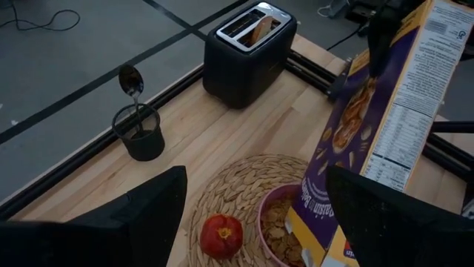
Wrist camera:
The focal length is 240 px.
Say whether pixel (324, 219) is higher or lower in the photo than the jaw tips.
lower

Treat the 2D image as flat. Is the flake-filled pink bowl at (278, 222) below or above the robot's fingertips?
below

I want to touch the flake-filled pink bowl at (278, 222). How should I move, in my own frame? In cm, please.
6.2 right, then 24.5 down, then 26.3 forward

